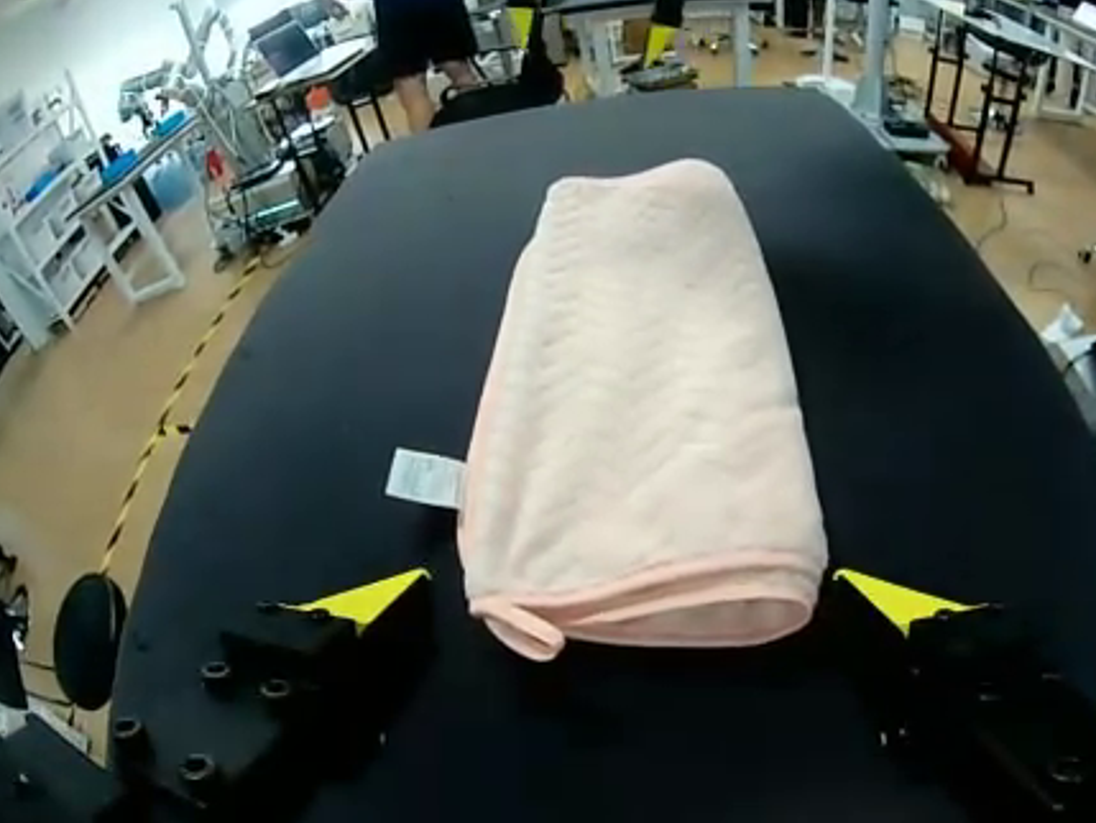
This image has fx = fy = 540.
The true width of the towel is 0.164 meters.
